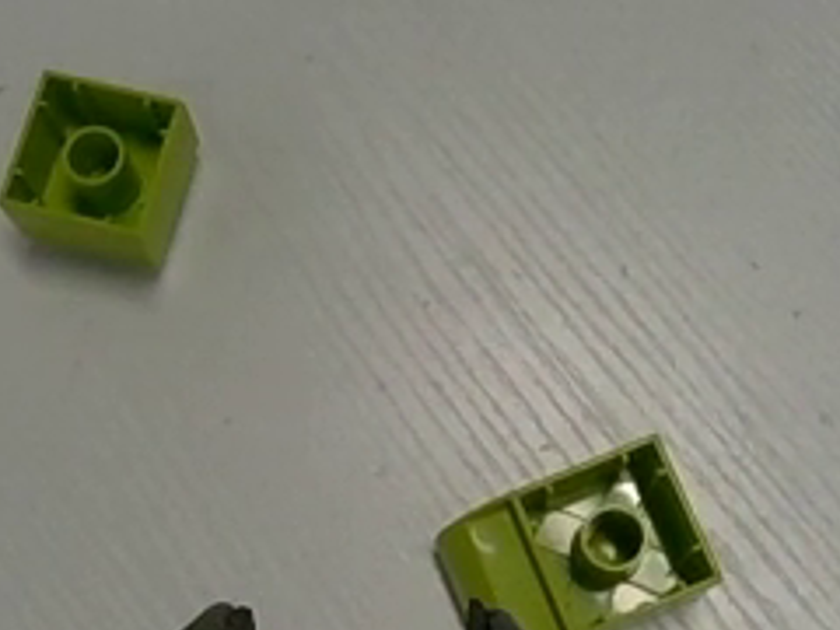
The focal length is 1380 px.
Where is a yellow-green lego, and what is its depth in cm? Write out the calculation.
Pixel: (106, 152)
Endpoints: (20, 147), (186, 191)
Apparent span = √((186 - 20)² + (191 - 147)²) = 172 px
Real span ≈ 3.5 cm
Depth = focal length · real span / apparent span = 1380 · 3.5 / 172 = 28.1 cm
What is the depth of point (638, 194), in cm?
30.2
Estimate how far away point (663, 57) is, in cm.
30.9
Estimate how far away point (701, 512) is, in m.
0.286
